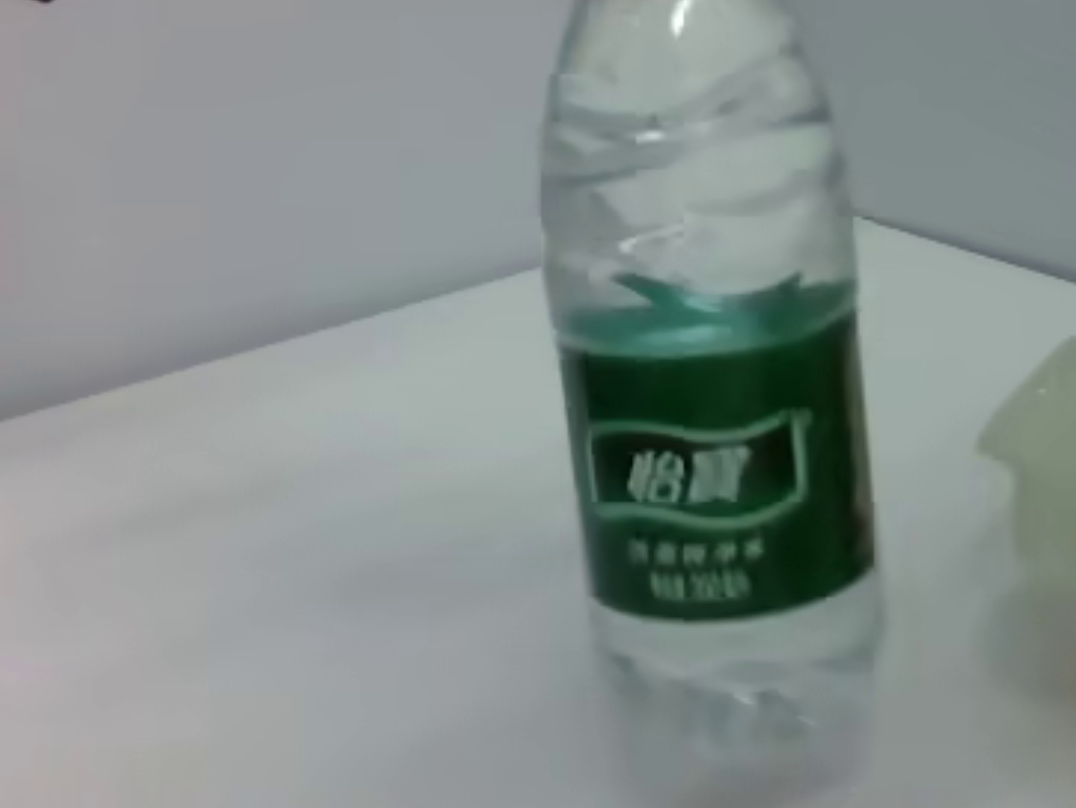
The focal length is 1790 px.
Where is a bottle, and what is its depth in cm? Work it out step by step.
Pixel: (697, 209)
Opposite edges: (554, 318), (853, 295)
Apparent size = √((853 − 554)² + (318 − 295)²) = 300 px
True size ≈ 6.0 cm
Distance = focal length × true size / apparent size = 1790 × 6.0 / 300 = 35.8 cm
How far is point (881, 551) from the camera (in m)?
0.523
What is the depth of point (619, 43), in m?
0.344
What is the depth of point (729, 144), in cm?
34.4
